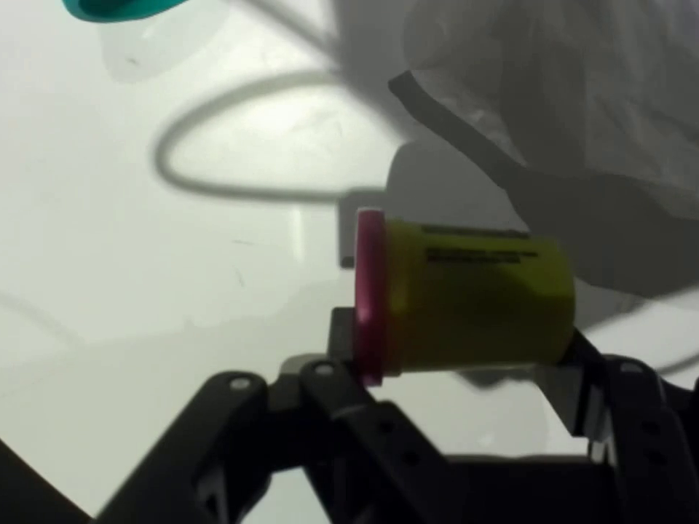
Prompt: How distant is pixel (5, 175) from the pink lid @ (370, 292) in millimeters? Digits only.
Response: 182

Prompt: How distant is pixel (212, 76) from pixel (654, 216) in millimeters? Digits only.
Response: 183

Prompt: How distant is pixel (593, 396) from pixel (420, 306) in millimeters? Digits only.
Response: 47

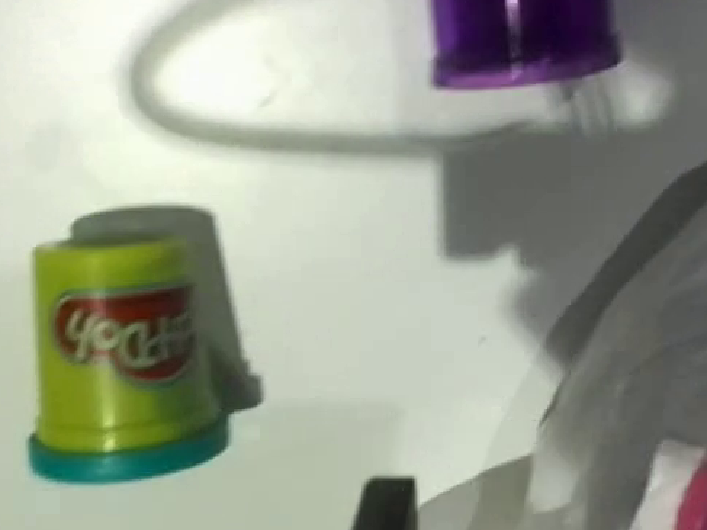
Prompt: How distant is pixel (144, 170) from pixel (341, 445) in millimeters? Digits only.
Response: 95

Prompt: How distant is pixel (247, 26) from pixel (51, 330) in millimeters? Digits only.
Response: 91

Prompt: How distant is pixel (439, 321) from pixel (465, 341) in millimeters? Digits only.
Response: 10

